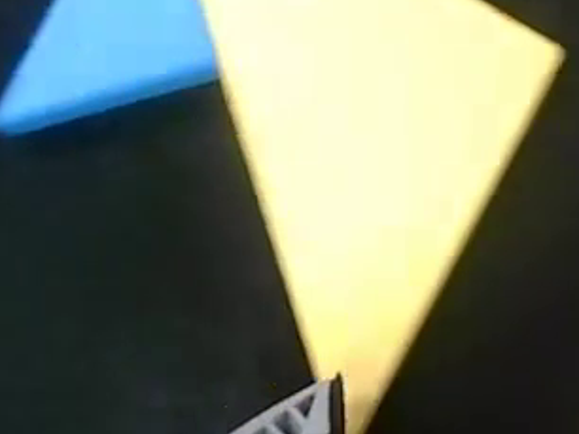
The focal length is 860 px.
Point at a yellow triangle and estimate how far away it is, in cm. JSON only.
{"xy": [385, 91], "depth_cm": 13.1}
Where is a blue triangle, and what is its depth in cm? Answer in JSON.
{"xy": [120, 38], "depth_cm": 12.7}
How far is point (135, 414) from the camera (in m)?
0.131
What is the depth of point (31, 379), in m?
0.130
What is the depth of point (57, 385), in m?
0.130
